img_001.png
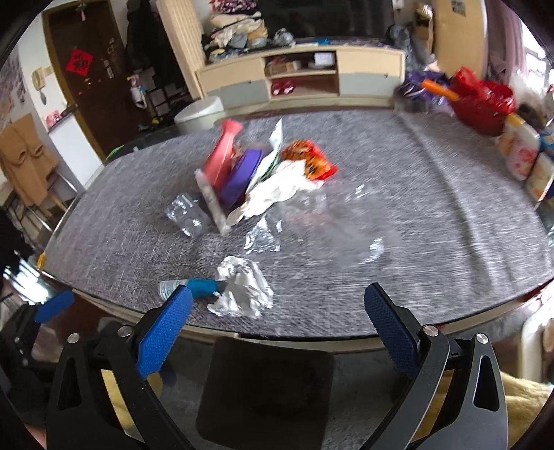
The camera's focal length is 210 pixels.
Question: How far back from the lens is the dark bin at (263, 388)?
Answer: 24.4 cm

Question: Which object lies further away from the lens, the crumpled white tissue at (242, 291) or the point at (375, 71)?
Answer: The point at (375, 71)

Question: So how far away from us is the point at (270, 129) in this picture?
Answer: 36.3 cm

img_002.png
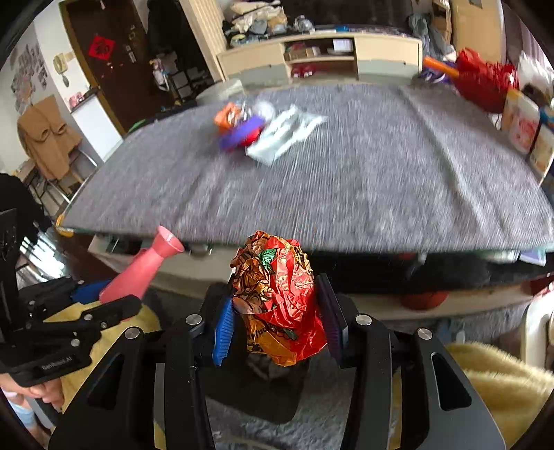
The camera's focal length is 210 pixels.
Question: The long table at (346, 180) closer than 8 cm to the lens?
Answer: No

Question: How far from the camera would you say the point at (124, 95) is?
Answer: 138.0 cm

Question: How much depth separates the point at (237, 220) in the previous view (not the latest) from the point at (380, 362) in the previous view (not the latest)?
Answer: 21.6 cm

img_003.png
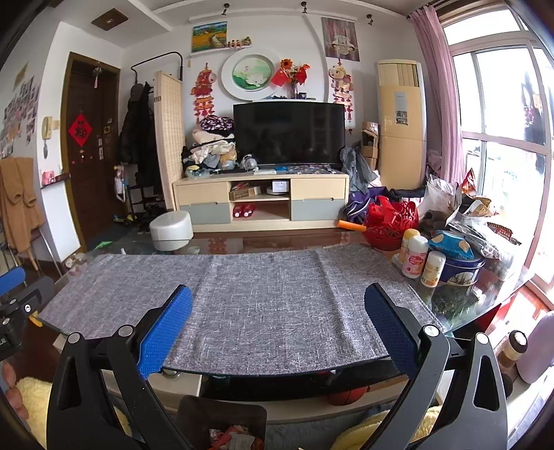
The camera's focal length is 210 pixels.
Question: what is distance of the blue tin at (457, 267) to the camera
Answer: 38.9 cm

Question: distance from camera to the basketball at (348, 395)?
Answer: 38.1 cm

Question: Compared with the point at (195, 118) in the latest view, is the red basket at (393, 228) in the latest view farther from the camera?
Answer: No

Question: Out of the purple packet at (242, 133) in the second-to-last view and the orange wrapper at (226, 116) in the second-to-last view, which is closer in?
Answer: The purple packet

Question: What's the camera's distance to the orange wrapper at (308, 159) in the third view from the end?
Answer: 22.3 cm

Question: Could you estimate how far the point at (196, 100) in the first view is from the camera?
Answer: 131.3 cm

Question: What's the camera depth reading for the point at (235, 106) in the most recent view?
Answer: 176.9 cm

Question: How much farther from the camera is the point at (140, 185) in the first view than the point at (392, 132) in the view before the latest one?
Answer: 11.2 cm

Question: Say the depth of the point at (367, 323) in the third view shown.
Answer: 35.4 cm

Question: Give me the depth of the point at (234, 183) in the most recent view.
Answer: 177.0 cm

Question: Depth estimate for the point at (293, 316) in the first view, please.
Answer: 15.9 cm

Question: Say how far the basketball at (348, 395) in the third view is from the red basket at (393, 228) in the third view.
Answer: 46.5 cm

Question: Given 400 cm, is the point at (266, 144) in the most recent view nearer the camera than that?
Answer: Yes

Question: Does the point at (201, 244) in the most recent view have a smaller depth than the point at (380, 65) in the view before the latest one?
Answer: Yes

